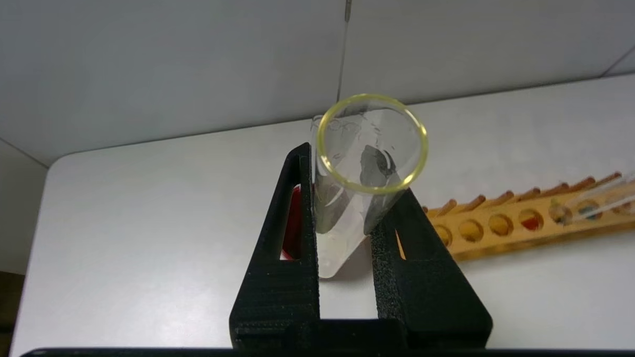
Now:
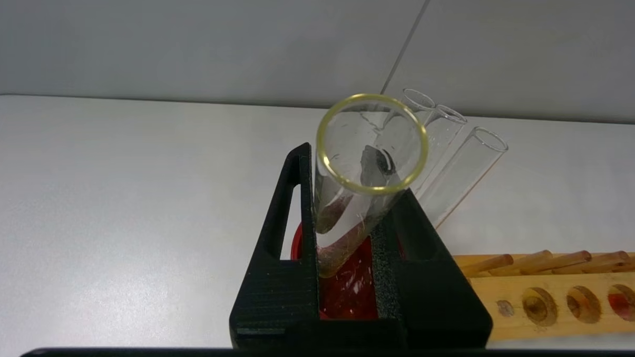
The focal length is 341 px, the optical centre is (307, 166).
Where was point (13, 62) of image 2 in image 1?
[74, 132]
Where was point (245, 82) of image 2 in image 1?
[233, 114]
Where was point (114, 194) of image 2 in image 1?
[156, 211]
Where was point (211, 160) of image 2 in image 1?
[218, 175]
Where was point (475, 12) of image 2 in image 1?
[381, 38]
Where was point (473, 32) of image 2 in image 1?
[387, 50]
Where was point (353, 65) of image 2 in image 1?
[308, 88]
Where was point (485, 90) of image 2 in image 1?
[417, 85]
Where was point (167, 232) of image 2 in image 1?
[197, 231]
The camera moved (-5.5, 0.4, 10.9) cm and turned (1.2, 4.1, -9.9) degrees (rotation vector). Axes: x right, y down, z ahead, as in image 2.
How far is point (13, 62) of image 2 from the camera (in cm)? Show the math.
In image 1: (74, 132)
Lens distortion: small
Corrected for the turn = (74, 132) rotated by (-1.2, -4.1, 9.9) degrees = (47, 94)
Shift in x = 47 - 13 = 34 px
Pixels from centre = 47 - 307 = -260 px
Depth = (focal length * move right - pixels from centre * move ahead) / shift = (341 * (-5.5) - (-260) * 10.9) / 34 = (-1875.5 - (-2834)) / 34 = 958.5 / 34 = 28.2 cm
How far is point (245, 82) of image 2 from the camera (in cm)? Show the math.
In image 1: (233, 114)
Lens distortion: small
Corrected for the turn = (233, 114) rotated by (-1.2, -4.1, 9.9) degrees = (217, 106)
Shift in x = 217 - 245 = -28 px
Pixels from centre = 217 - 307 = -90 px
Depth = (focal length * move right - pixels from centre * move ahead) / shift = (341 * (-5.5) - (-90) * 10.9) / (-28) = (-1875.5 - (-981)) / (-28) = -894.5 / (-28) = 31.9 cm
